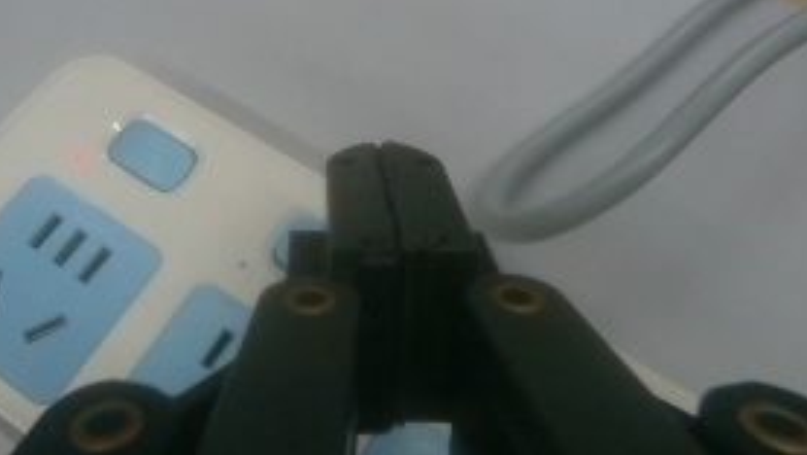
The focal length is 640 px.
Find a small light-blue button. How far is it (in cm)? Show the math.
Location: (150, 153)
Edges: (139, 175), (168, 131)
Span in pixels = sqrt((168 - 139)^2 + (175 - 131)^2) = 53 px
Real span: about 1.1 cm
Distance = focal length * real span / span in pixels = 640 * 1.1 / 53 = 13.3 cm
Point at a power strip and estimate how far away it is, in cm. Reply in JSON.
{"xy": [77, 269], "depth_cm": 12.2}
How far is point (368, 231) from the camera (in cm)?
8.4
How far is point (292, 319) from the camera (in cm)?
6.9
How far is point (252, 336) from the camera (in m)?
0.066
